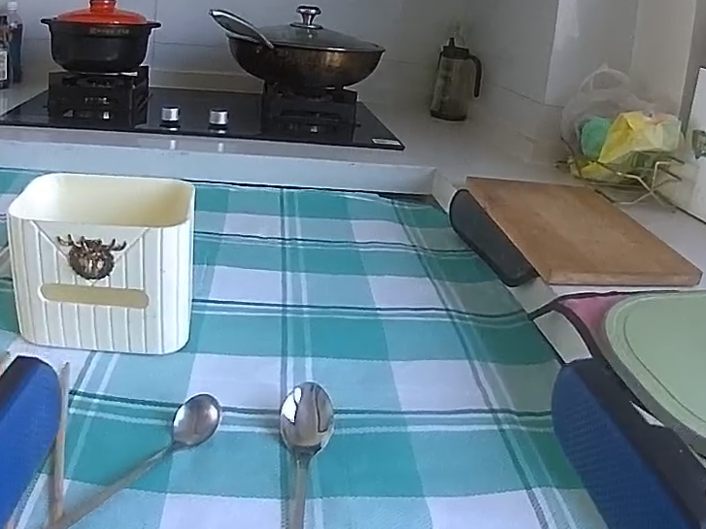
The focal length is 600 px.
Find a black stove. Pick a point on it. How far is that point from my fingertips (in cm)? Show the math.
Where the fingertips would meet: pixel (309, 347), depth ≈ 12.9 cm
Black stove: pixel (80, 101), depth ≈ 111.5 cm
Ahead = object depth − fingertip depth = 111.5 − 12.9 = 98.6 cm
Right of the fingertips ≈ -44.3 cm
Down from the fingertips ≈ -19.8 cm
Distance = √(ahead² + right² + down²) = √(98.6² + (-44.3)² + (-19.8)²) = 109.9 cm
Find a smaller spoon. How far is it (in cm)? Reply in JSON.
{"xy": [193, 425], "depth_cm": 40.8}
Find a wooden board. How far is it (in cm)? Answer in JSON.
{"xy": [570, 232], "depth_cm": 67.7}
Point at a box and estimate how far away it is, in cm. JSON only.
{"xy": [101, 249], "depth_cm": 46.8}
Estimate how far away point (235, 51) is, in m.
1.18
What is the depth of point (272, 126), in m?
1.12
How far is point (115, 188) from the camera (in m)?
0.58
